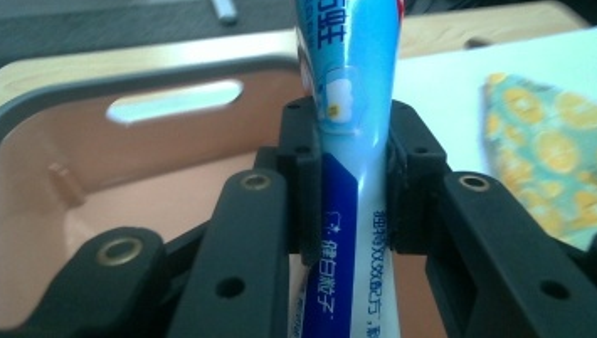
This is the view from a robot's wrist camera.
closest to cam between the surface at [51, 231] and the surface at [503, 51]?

the surface at [51, 231]

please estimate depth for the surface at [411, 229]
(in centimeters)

8.8 cm

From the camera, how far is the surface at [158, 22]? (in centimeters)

135.6 cm

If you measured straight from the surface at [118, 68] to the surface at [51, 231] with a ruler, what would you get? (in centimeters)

18.5 cm

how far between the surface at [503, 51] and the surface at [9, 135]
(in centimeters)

52.0 cm

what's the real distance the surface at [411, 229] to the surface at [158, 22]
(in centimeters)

148.3 cm

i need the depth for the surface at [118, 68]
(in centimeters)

35.2 cm

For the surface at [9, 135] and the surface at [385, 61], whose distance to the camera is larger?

the surface at [9, 135]

